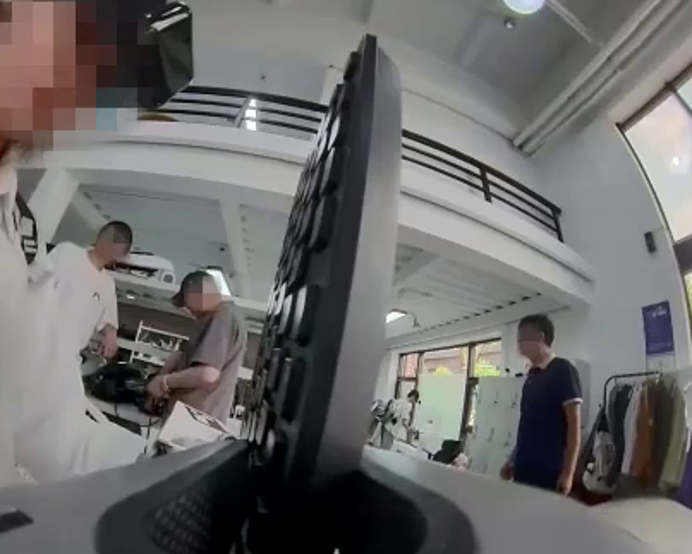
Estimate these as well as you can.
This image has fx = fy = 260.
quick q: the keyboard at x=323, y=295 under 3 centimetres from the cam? nope
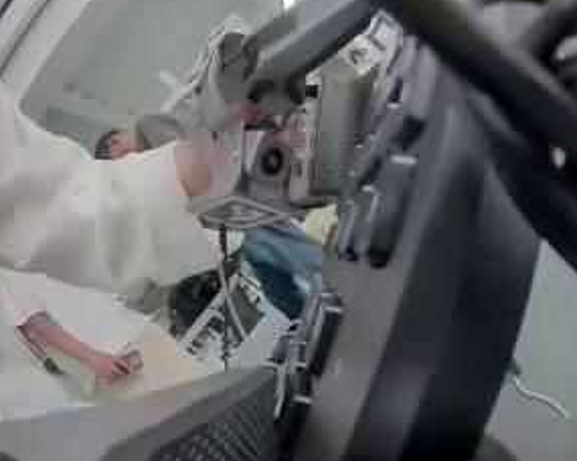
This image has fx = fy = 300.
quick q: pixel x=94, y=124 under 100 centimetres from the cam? nope
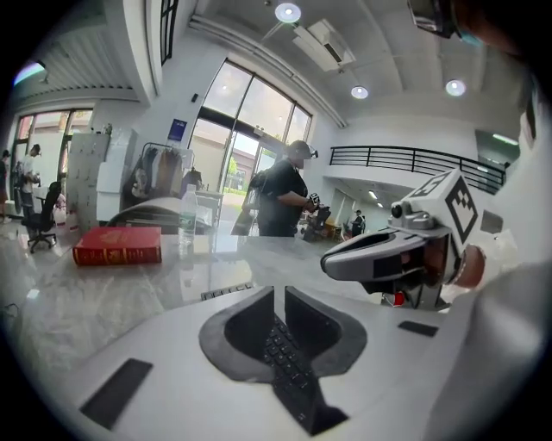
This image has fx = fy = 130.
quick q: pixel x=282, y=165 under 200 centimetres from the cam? yep
